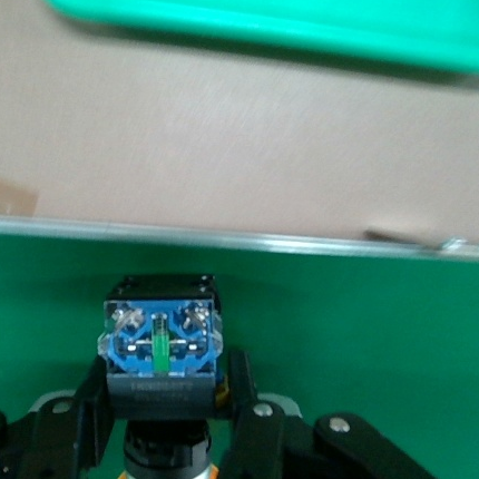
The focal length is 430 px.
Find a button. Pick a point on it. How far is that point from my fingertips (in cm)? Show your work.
Where the fingertips would meet: pixel (176, 375), depth ≈ 16.4 cm
Button: pixel (163, 354), depth ≈ 12.8 cm
Ahead = object depth − fingertip depth = 12.8 − 16.4 = -3.6 cm
Right of the fingertips ≈ -0.1 cm
Down from the fingertips ≈ -1.9 cm
Distance = √(ahead² + right² + down²) = √((-3.6)² + (-0.1)² + (-1.9)²) = 4.1 cm
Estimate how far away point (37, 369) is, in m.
0.164
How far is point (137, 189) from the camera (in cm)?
22.6
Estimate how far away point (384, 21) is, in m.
0.215
